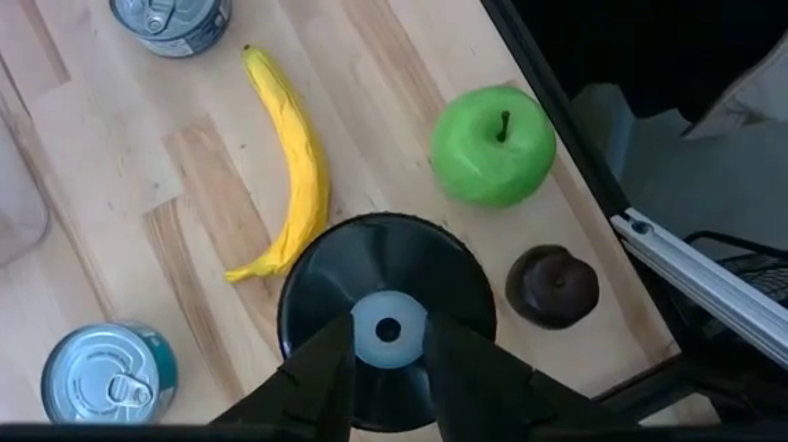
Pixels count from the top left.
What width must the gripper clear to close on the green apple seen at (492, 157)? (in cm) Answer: Best guess: 7.6 cm.
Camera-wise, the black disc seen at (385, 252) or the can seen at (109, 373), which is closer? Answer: The black disc is nearer.
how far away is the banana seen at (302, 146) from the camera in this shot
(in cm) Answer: Roughly 31.0 cm from the viewpoint.
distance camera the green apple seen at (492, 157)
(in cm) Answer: It's roughly 27.0 cm from the lens.
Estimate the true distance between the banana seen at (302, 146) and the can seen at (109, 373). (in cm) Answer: Just about 20.8 cm.
